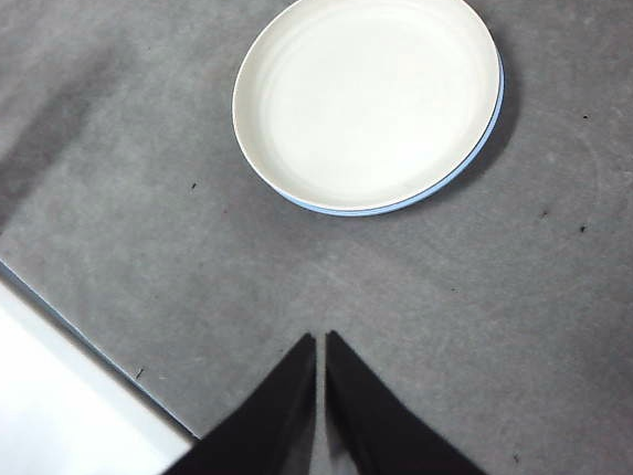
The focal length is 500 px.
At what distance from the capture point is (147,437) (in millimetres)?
363

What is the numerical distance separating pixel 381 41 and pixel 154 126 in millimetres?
223

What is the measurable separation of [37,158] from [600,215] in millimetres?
501

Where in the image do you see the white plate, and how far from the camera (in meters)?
(367,91), 0.402 meters

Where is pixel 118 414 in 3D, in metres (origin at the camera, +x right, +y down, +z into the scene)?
(-0.148, 0.132, 0.377)

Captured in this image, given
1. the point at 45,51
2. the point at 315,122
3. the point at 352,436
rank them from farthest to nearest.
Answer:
the point at 45,51 > the point at 315,122 > the point at 352,436

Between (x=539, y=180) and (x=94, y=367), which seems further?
(x=94, y=367)

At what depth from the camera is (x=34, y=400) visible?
1.324ft

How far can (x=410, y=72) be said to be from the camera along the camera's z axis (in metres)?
0.395

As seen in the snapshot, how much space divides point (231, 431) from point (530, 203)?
1.007ft

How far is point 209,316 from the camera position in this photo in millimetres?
383

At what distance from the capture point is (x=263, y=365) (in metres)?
0.356

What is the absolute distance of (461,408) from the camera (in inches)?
12.13

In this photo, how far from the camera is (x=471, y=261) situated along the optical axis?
33.6cm

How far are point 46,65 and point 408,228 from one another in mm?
450

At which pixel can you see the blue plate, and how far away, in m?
(491, 124), 0.338 m

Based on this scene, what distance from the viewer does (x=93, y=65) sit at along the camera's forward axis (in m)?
0.527

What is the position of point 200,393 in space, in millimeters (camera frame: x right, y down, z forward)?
(-84, 113, 363)

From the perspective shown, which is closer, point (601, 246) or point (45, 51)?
point (601, 246)
